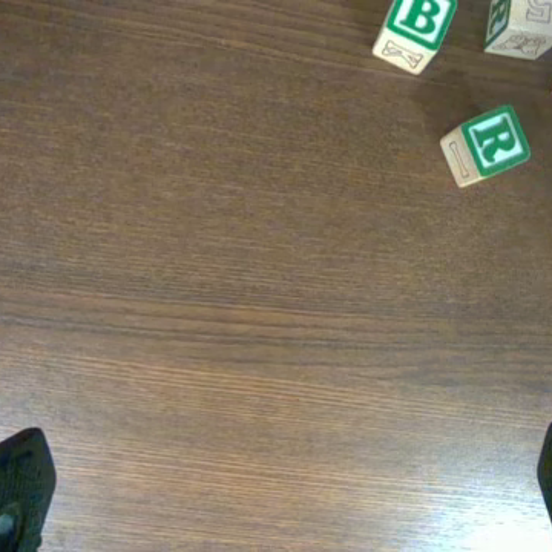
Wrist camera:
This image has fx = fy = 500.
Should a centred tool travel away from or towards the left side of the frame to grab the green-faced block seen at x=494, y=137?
Away from.
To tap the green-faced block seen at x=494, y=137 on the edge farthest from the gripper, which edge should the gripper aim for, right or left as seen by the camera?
Right.
